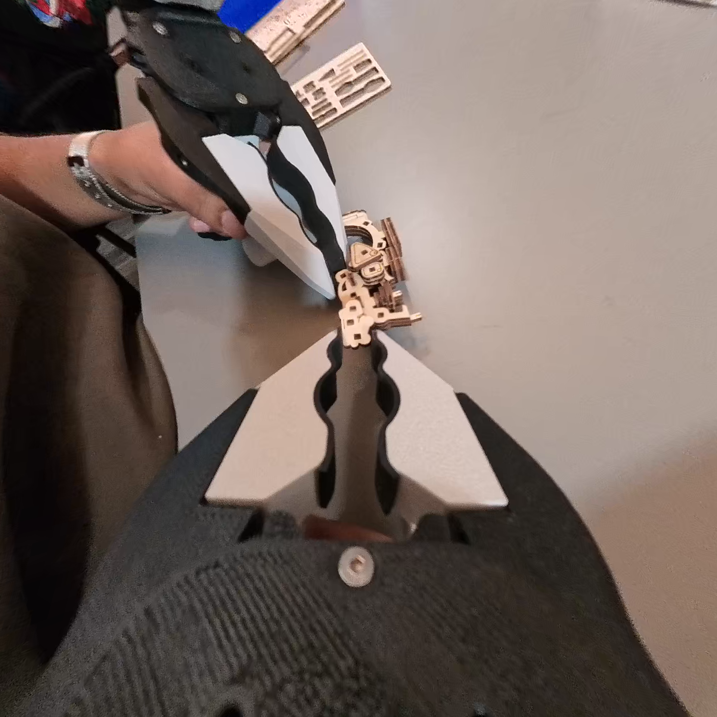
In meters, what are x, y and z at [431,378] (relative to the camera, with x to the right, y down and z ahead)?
(0.024, 0.007, 0.100)

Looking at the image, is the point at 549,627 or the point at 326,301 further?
the point at 326,301

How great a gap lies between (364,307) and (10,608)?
19.8 centimetres

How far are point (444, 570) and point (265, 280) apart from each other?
0.710 feet

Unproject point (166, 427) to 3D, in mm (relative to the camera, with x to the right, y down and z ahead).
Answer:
(-127, 46, 200)

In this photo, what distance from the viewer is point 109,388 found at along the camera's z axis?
0.198m

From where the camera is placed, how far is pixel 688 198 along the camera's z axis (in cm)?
14.7

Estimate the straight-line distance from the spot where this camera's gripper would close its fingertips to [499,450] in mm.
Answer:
93

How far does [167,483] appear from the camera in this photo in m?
0.067

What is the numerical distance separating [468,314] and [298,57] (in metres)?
0.374

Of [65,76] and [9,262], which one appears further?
[65,76]

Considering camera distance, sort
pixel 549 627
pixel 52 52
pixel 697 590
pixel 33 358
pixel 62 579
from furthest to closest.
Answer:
pixel 52 52, pixel 33 358, pixel 62 579, pixel 697 590, pixel 549 627

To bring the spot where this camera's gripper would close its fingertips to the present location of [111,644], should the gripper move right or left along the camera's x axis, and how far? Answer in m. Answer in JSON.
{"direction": "left", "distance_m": 0.035}

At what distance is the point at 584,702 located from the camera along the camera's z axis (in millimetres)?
38

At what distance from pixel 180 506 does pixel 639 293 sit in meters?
0.194

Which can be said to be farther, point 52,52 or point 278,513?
point 52,52

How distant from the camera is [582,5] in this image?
0.216m

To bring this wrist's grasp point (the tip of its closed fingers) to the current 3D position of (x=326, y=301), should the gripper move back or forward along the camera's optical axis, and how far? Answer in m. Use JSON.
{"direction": "forward", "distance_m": 0.046}

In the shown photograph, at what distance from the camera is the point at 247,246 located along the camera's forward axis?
0.667 feet

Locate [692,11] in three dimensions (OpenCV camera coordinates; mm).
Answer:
(203, -211, 183)

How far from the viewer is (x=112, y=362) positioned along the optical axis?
0.210 metres

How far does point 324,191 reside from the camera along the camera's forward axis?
0.182 m

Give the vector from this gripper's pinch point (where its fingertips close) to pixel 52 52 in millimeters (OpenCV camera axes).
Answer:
(-702, -687, 537)

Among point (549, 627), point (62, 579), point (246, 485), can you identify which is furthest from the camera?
point (62, 579)

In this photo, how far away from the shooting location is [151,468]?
18.4 cm

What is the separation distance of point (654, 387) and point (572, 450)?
0.043 meters

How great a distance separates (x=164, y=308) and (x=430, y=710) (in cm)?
29.0
